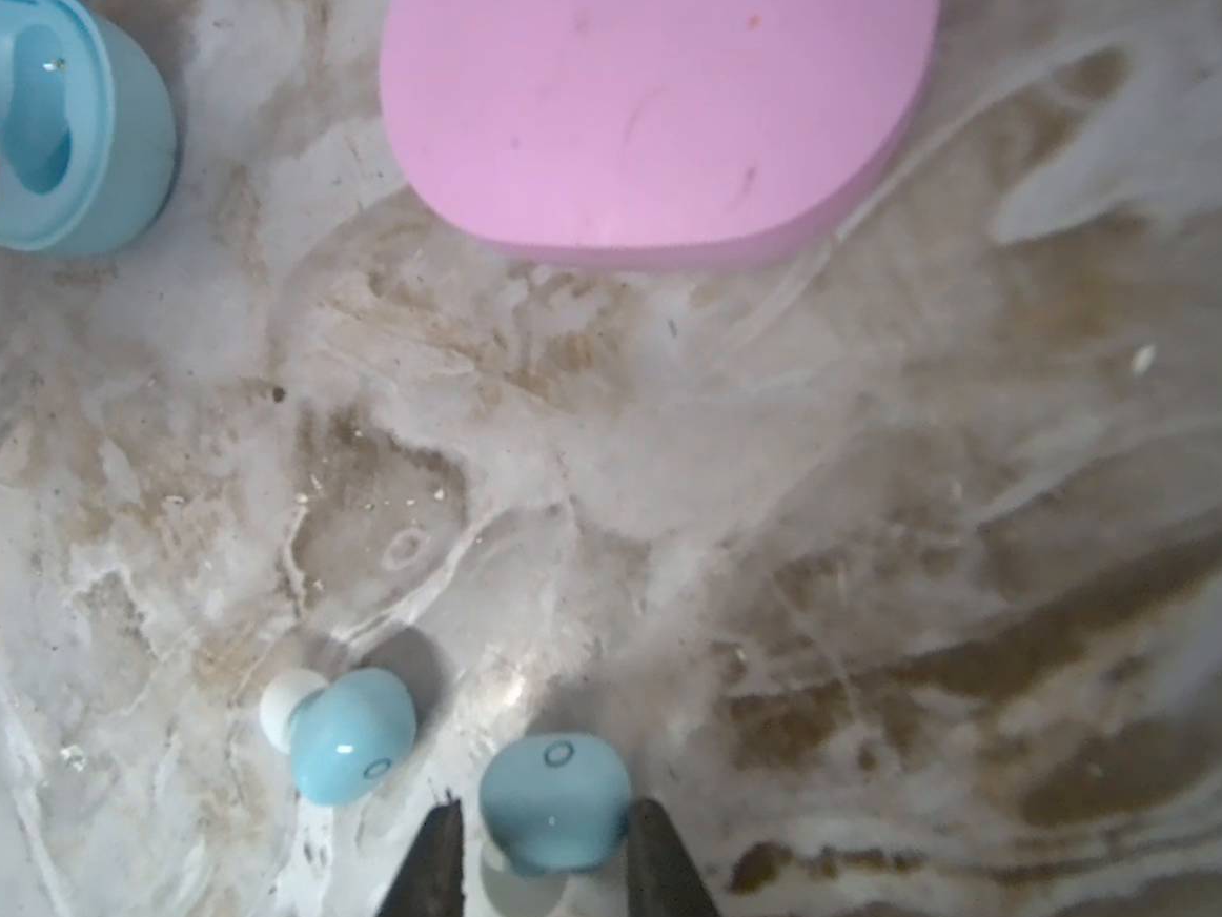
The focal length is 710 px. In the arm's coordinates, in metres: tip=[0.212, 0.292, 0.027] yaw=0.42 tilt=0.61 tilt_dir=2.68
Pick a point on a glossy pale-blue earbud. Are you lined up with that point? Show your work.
Glossy pale-blue earbud: pixel (346, 727)
Spot straight below the gripper: (536, 841)
Offset right in the picture ≈ -0.030 m
Offset up in the picture ≈ 0.010 m
Picture right, in the arm's axes = (cos(yaw), sin(yaw)) = (cos(0.42), sin(0.42)) = (0.913, 0.408)
Picture up, in the arm's axes = (-sin(yaw), cos(yaw)) = (-0.408, 0.913)
Move = offset right · picture right + offset up · picture up = -0.030 · (0.913, 0.408) + 0.010 · (-0.408, 0.913) = (-0.031, -0.003) m
Goal = tip + move = (0.212, 0.292) + (-0.031, -0.003) = (0.181, 0.289) m
Length of the move = √((-0.031)² + (-0.003)²) = 0.031 m
Lined up (within 0.02 m)? 0.031 ≥ 0.02, so no
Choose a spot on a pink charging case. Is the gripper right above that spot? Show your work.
Pink charging case: pixel (662, 17)
Spot straight below the gripper: (536, 841)
Offset right in the picture ≈ 0.021 m
Offset up in the picture ≈ 0.089 m
Picture right, in the arm's axes = (cos(yaw), sin(yaw)) = (cos(0.42), sin(0.42)) = (0.913, 0.408)
Picture up, in the arm's axes = (-sin(yaw), cos(yaw)) = (-0.408, 0.913)
Move = offset right · picture right + offset up · picture up = 0.021 · (0.913, 0.408) + 0.089 · (-0.408, 0.913) = (-0.017, 0.090) m
Goal = tip + move = (0.212, 0.292) + (-0.017, 0.090) = (0.195, 0.382) m
Length of the move = √((-0.017)² + 0.090²) = 0.092 m
Lined up (within 0.02 m)? 0.092 ≥ 0.02, so no
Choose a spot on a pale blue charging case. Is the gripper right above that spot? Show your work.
Pale blue charging case: pixel (31, 118)
Spot straight below the gripper: (536, 841)
Offset right in the picture ≈ -0.087 m
Offset up in the picture ≈ 0.100 m
Picture right, in the arm's axes = (cos(yaw), sin(yaw)) = (cos(0.42), sin(0.42)) = (0.913, 0.408)
Picture up, in the arm's axes = (-sin(yaw), cos(yaw)) = (-0.408, 0.913)
Move = offset right · picture right + offset up · picture up = -0.087 · (0.913, 0.408) + 0.100 · (-0.408, 0.913) = (-0.120, 0.056) m
Goal = tip + move = (0.212, 0.292) + (-0.120, 0.056) = (0.092, 0.348) m
Length of the move = √((-0.120)² + 0.056²) = 0.132 m
Lined up (within 0.02 m)? 0.132 ≥ 0.02, so no
